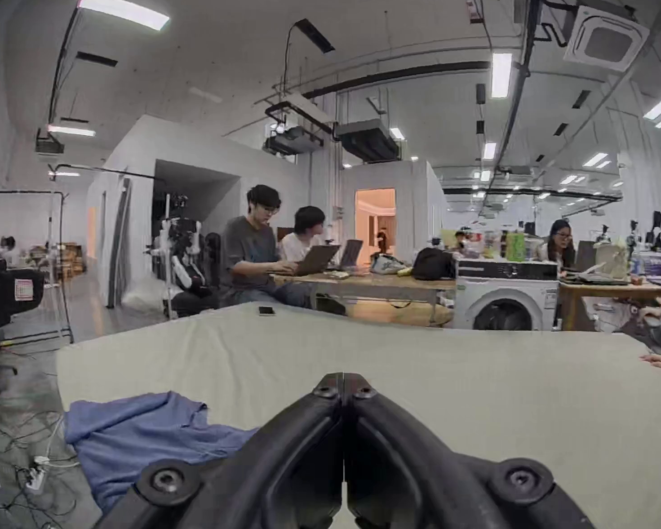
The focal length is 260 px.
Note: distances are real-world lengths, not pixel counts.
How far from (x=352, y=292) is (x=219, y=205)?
4.924 metres

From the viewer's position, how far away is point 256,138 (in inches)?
232.71

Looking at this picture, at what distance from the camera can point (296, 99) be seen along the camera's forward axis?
12.553 ft

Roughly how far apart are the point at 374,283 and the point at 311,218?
1018 millimetres

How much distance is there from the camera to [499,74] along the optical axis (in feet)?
7.877

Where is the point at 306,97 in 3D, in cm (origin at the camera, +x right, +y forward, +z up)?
(-49.9, 423.9, 321.1)

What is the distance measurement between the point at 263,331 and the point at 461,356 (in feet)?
2.376

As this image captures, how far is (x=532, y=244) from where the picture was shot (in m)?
1.105

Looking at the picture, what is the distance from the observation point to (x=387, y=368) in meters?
0.679

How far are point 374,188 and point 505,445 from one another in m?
6.604

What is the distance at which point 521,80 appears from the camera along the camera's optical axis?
2.546m

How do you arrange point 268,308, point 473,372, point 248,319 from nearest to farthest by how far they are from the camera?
1. point 473,372
2. point 248,319
3. point 268,308

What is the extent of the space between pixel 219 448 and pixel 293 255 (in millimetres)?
1767

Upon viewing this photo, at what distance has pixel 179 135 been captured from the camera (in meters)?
3.897

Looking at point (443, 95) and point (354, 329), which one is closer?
point (354, 329)

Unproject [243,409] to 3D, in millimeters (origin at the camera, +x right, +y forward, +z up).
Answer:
(-184, 461, -302)

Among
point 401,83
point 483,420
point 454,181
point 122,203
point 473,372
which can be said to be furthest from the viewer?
point 454,181

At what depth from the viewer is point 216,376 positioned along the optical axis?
580 mm

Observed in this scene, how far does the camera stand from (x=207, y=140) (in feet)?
14.328

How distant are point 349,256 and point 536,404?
1.449 metres

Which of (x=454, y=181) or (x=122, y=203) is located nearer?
(x=122, y=203)

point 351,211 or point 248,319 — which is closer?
point 248,319

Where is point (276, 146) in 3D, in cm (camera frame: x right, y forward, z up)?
(-138.0, 587.9, 293.3)
